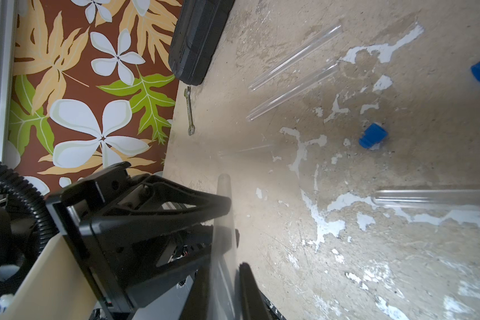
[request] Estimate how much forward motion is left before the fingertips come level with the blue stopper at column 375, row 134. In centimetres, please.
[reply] 11.1
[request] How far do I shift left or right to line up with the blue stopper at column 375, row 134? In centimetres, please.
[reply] right by 14.4
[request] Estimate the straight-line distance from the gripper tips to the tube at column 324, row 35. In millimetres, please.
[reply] 284
